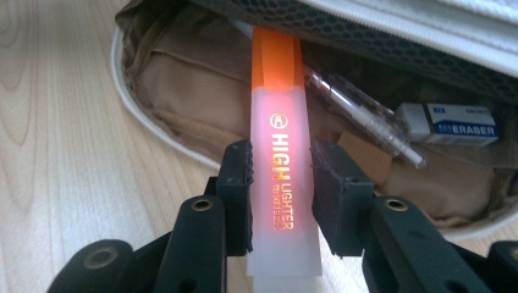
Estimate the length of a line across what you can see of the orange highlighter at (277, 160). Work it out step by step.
Actual size ≈ 1.9 cm
Edge pixels: (253, 160), (310, 160)
Size in the image = 310 − 253 = 57 px
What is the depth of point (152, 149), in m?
0.143
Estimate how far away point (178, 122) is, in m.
0.139
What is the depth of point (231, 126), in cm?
14.0
